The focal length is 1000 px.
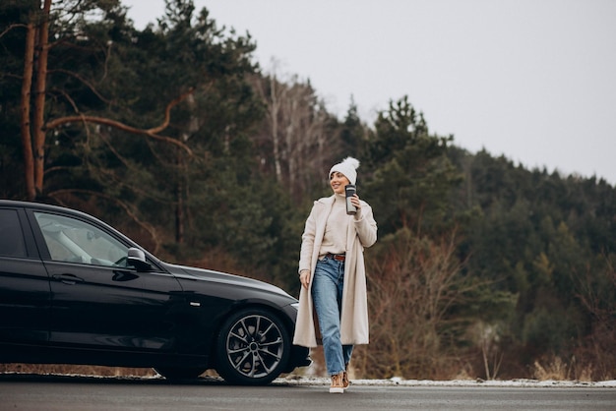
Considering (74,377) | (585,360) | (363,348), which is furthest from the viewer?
(585,360)

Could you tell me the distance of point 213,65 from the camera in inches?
1540

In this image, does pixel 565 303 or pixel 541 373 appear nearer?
pixel 541 373

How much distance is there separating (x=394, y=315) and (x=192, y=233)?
44.7ft

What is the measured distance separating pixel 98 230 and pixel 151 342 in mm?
1124

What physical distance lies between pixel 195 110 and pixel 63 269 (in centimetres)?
3362

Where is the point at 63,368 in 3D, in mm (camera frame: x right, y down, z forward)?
(-4236, 2821, 17406)

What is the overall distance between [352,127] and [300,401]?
234 ft

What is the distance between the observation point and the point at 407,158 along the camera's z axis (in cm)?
4850

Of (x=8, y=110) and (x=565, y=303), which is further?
(x=565, y=303)

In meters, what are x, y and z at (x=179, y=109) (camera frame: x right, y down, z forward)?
(-5.27, -3.94, 41.25)

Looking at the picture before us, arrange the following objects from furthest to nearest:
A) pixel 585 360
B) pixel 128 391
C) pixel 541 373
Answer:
pixel 585 360, pixel 541 373, pixel 128 391

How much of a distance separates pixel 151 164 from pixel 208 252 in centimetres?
465

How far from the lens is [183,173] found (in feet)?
118

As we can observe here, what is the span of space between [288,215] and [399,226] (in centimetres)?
618

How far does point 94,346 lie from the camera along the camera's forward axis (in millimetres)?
8648

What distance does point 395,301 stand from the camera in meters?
31.4

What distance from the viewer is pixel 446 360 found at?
30.5 meters

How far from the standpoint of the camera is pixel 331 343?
8742 millimetres

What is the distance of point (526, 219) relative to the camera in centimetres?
7900

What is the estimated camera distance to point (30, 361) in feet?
27.6

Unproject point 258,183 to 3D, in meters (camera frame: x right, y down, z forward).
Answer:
(-2.58, -1.15, 52.22)

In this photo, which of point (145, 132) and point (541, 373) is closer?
point (541, 373)
